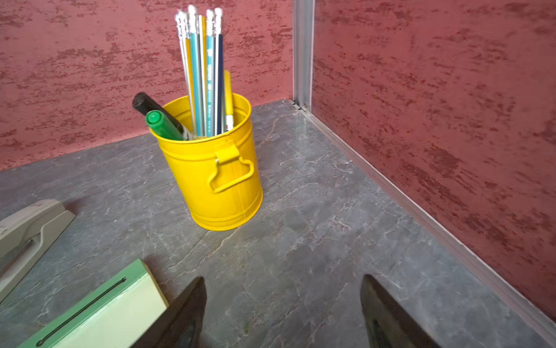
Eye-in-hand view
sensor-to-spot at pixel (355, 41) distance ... 0.330 m
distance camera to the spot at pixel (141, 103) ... 0.170 m
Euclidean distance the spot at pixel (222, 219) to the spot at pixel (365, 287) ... 0.171 m
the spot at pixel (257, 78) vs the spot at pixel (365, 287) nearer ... The spot at pixel (365, 287)
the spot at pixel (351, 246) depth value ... 0.219 m
